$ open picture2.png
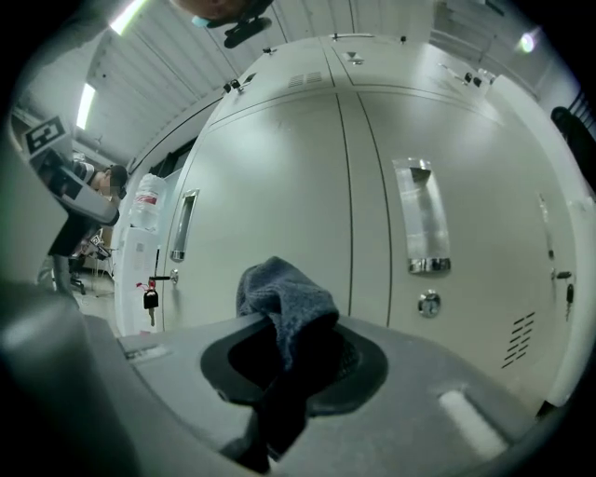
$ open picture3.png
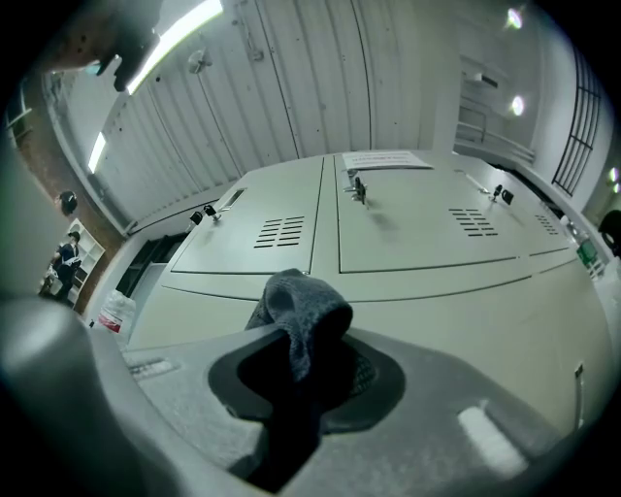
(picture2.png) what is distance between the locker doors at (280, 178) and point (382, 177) 10.1 cm
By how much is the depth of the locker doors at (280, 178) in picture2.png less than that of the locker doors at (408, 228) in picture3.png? 2.6 cm
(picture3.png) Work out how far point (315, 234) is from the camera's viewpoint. 19.2 cm
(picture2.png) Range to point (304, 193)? 13.0 cm
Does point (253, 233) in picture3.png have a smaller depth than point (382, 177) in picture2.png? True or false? False
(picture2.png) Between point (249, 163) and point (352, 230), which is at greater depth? Point (249, 163)
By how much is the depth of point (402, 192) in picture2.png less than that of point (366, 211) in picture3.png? 9.8 cm
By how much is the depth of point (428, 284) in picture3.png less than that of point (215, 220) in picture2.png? 3.8 cm
